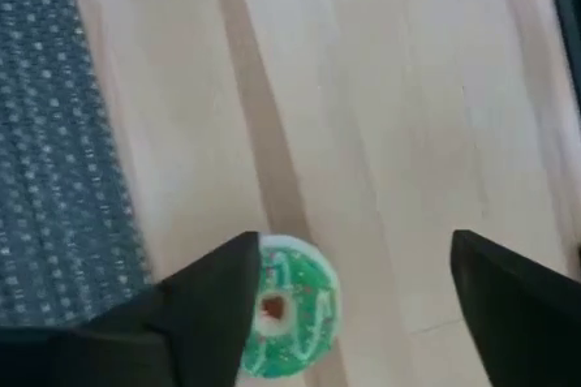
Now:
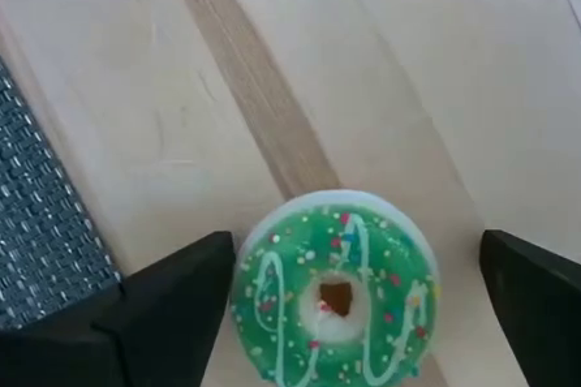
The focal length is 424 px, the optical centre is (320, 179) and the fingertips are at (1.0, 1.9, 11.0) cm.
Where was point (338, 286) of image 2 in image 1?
[273, 299]
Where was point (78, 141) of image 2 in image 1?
[140, 161]
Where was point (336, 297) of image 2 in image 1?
[273, 307]
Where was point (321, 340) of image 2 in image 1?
[266, 335]
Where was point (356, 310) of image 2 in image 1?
[286, 313]
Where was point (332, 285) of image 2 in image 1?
[270, 299]
